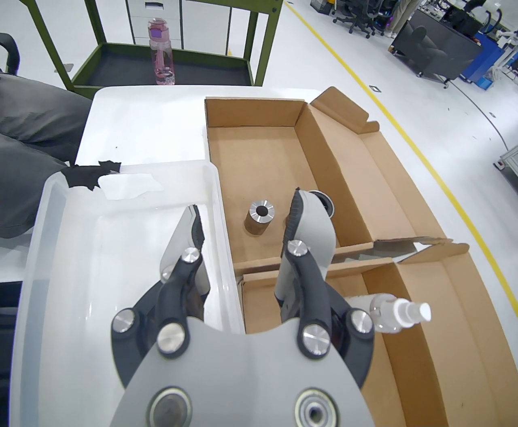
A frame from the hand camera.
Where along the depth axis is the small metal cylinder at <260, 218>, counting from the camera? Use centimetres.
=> 27.8 centimetres.
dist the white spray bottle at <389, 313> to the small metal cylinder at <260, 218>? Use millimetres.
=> 180 millimetres.
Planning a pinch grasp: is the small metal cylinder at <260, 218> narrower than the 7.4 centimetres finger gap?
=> Yes.
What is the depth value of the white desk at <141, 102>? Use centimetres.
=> 43.2 centimetres.
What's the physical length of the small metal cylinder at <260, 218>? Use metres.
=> 0.060 metres.
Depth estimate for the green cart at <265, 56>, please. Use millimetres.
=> 579 millimetres.
